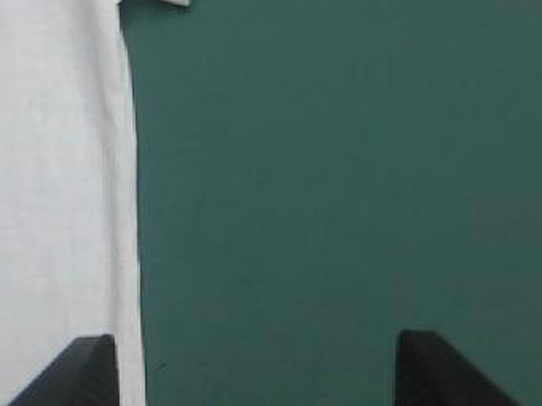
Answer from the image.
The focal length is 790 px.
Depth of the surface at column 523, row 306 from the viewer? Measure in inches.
approx. 16 inches

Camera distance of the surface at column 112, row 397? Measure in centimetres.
approx. 12 centimetres

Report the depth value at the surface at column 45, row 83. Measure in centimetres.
approx. 43 centimetres

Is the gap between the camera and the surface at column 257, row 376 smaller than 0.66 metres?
yes

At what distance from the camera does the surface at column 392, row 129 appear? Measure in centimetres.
approx. 43 centimetres

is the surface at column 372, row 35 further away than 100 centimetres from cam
no

